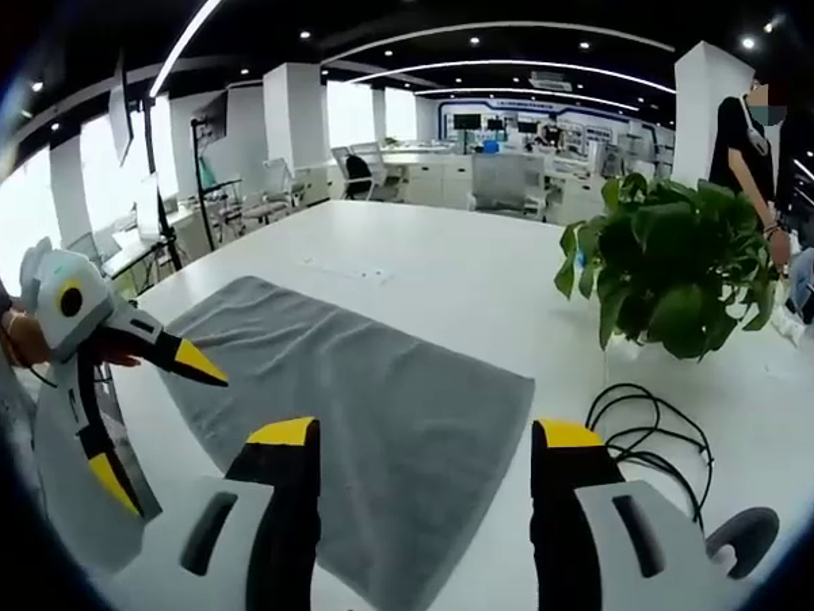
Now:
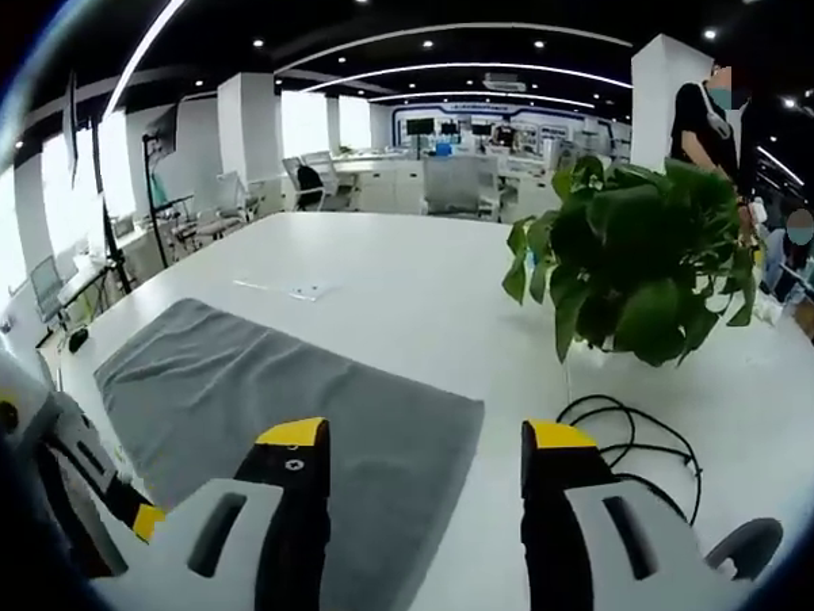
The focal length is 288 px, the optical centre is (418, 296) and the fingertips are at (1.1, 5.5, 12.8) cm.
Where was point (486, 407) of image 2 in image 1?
[536, 385]
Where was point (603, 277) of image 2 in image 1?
[641, 279]
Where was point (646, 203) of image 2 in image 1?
[681, 219]
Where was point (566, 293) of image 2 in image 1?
[611, 290]
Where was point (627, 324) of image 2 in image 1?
[658, 321]
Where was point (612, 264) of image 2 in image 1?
[649, 269]
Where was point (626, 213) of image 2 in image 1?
[663, 226]
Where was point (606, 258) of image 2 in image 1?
[644, 263]
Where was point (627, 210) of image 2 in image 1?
[665, 224]
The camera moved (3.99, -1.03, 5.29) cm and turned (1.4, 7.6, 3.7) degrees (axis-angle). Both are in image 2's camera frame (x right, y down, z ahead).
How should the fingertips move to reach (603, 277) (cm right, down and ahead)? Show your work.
Same point in image 1: (641, 279)
Lens distortion: too large to triangulate
Depth by eye ~ 24.0 cm
Right of the camera ~ 18.1 cm
Down from the camera ~ -1.9 cm
From the fingertips = (right, down, depth) - fingertips = (18.1, -1.9, 24.0) - (1.1, 5.5, 12.8) = (17.0, -7.4, 11.2) cm
Between the fingers? no
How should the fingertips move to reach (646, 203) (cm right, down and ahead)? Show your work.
Same point in image 1: (681, 219)
Lens distortion: too large to triangulate
Depth by eye ~ 20.0 cm
Right of the camera ~ 21.8 cm
Down from the camera ~ -8.9 cm
From the fingertips = (right, down, depth) - fingertips = (21.8, -8.9, 20.0) - (1.1, 5.5, 12.8) = (20.7, -14.4, 7.2) cm
Between the fingers? no
